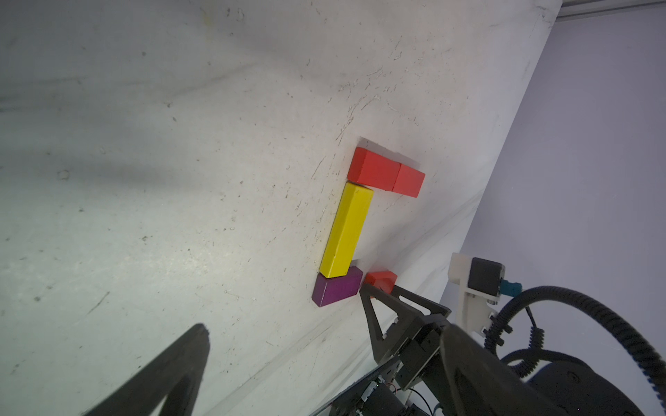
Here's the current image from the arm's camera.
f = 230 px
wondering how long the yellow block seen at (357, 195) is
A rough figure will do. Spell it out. nine centimetres
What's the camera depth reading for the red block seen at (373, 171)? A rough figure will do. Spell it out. twenty-two centimetres
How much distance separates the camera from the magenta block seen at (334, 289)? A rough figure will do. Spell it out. twenty-four centimetres
